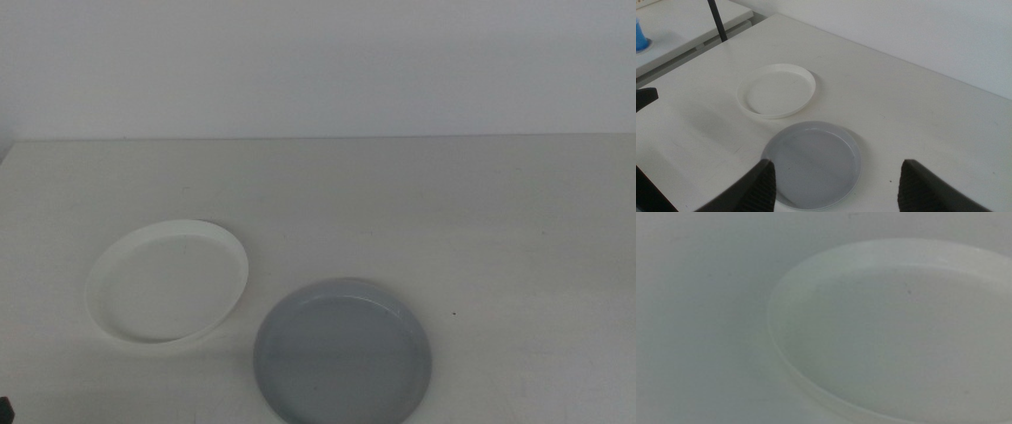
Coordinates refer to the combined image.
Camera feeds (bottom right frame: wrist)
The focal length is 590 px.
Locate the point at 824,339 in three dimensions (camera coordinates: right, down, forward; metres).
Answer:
(0.000, 0.013, 0.373)

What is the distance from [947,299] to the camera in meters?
0.41

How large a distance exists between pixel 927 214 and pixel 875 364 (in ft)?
0.69

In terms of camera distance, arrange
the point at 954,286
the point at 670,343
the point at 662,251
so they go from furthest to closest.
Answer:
the point at 662,251, the point at 954,286, the point at 670,343

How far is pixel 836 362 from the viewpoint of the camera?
35.5cm

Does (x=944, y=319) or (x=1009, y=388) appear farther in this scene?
(x=944, y=319)

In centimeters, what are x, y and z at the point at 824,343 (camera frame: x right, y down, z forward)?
(0.0, 1.5, 37.0)

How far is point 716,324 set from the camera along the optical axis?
1.262 feet

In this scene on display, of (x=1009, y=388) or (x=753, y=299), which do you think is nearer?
(x=1009, y=388)

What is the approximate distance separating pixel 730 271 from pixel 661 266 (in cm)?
5.3

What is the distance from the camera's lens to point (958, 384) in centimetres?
34.4

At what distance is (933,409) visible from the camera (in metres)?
0.33

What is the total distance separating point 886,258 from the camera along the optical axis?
447mm

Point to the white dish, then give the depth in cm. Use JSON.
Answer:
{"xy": [932, 340], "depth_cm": 37.6}

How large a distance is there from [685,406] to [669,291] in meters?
0.12

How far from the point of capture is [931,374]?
34.9 cm

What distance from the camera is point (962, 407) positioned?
32.9cm

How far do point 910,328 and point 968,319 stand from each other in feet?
0.13
